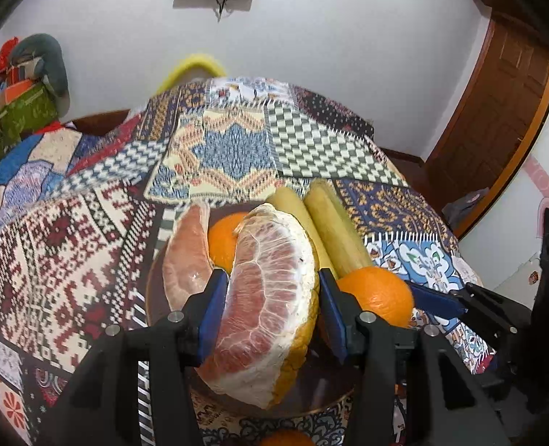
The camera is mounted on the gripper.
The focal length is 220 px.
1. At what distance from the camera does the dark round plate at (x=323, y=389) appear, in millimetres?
116
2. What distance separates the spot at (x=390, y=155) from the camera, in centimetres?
178.2
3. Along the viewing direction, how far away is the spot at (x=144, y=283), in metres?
0.146
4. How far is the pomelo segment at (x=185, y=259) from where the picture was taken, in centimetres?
14.2
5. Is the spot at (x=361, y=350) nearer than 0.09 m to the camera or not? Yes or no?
Yes.
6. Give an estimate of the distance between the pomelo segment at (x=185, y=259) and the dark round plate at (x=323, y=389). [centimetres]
12.9
